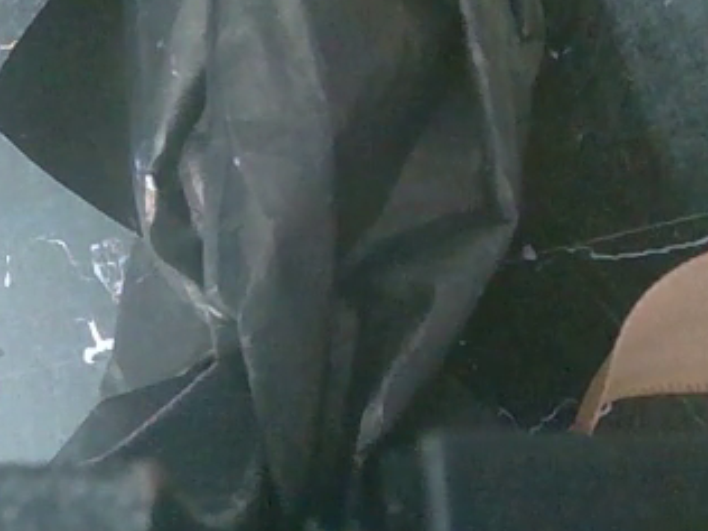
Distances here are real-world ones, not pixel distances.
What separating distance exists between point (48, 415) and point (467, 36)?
167mm

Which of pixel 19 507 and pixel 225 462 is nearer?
pixel 19 507

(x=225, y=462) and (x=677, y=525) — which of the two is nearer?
(x=677, y=525)

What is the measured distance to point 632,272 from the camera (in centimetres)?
12.5

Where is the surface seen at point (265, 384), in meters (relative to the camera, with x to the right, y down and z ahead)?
(-0.007, 0.009, 0.077)

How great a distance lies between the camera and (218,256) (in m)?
0.080

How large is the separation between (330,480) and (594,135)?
66 mm

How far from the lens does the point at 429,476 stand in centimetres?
3.6

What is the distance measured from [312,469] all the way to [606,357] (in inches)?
2.57

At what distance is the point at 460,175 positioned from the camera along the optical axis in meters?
0.091

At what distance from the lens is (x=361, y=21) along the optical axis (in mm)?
87

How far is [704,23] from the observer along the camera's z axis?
4.38 inches

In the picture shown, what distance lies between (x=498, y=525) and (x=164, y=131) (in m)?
0.063

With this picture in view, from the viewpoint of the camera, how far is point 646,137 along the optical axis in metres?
0.119

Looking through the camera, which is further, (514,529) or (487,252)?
(487,252)

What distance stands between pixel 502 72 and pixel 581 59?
2.9 centimetres

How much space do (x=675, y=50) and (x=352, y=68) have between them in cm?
4.9

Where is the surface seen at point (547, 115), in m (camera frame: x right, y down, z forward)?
(0.025, -0.020, 0.127)

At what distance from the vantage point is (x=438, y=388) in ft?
0.286

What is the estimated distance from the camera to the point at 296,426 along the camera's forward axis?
7.7cm

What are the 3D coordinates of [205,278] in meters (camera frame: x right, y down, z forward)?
(-0.013, 0.001, 0.084)
